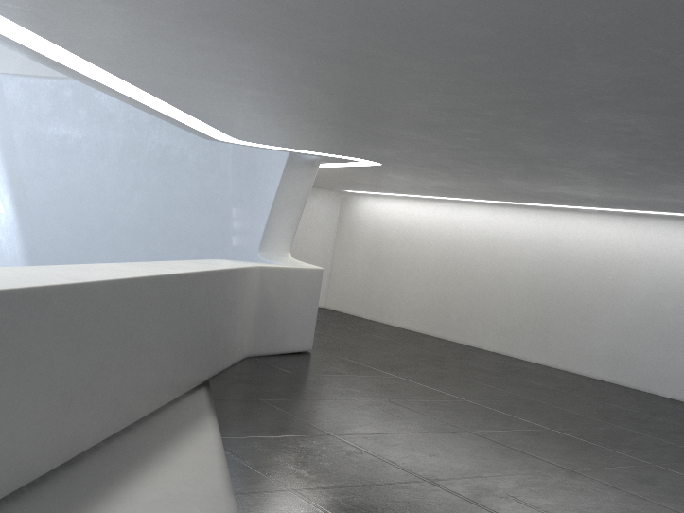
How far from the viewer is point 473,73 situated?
6912 millimetres

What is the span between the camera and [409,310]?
80.6ft

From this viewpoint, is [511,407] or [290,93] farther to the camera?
[511,407]

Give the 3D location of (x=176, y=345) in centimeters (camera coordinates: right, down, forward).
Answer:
(-211, 114, 1064)

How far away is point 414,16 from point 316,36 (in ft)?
3.44

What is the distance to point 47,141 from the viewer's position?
23637 mm

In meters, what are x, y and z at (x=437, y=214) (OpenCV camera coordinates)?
(2.73, -1.21, 24.05)

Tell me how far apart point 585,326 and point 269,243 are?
7669 mm

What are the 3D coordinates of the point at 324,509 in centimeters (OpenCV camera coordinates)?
(-16, 223, 743)

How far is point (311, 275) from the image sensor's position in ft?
54.4

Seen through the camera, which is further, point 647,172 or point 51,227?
point 51,227

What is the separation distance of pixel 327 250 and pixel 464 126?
58.3 feet

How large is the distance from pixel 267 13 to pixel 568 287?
15996 millimetres

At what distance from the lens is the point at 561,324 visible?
20.4m

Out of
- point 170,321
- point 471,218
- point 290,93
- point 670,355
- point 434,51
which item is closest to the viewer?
point 434,51

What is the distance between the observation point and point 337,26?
19.2 feet

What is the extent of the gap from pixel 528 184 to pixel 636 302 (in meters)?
5.03

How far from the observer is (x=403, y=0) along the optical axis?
5.09m

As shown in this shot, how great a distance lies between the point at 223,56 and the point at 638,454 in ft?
26.8

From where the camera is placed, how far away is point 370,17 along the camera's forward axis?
18.2 feet

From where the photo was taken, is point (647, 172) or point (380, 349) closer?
point (647, 172)

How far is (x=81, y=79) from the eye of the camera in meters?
9.42

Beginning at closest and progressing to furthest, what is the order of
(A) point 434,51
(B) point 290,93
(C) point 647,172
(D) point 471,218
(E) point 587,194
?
(A) point 434,51, (B) point 290,93, (C) point 647,172, (E) point 587,194, (D) point 471,218
